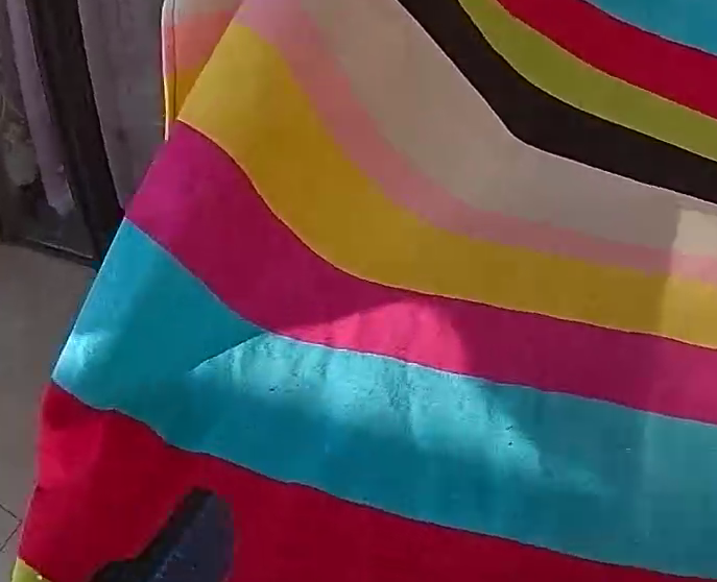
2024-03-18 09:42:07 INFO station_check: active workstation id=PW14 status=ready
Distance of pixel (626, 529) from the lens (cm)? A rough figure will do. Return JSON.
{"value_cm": 18}
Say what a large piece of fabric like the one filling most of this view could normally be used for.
Fabric like this is normally used to cover things or to make clothing and furnishings.
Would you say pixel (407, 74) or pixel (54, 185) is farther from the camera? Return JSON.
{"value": "pixel (54, 185)"}
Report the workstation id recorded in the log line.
The workstation id in the log line is PW14.
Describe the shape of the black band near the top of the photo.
A long, bent stripe
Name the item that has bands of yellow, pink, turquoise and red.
A striped piece of fabric
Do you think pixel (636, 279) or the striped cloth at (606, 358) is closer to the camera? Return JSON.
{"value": "striped cloth at (606, 358)"}
